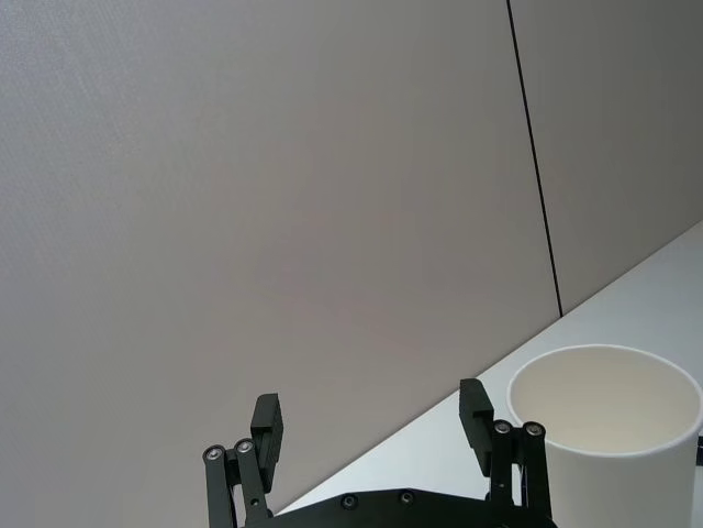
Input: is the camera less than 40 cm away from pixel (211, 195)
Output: Yes
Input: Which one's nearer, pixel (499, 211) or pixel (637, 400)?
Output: Pixel (637, 400)
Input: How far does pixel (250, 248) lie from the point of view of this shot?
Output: 32.4 cm
